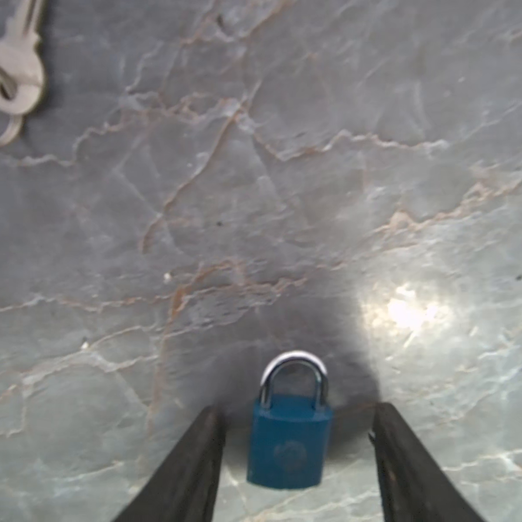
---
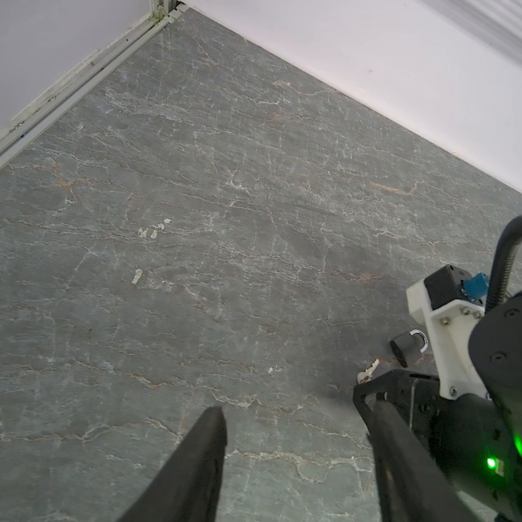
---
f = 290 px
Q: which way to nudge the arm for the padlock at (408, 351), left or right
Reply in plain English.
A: For alignment with the padlock at (408, 351), the direction of travel is right.
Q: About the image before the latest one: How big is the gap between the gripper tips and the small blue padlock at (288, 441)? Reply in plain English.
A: Measured at the fingertips, my distance to the small blue padlock at (288, 441) is 0.6cm.
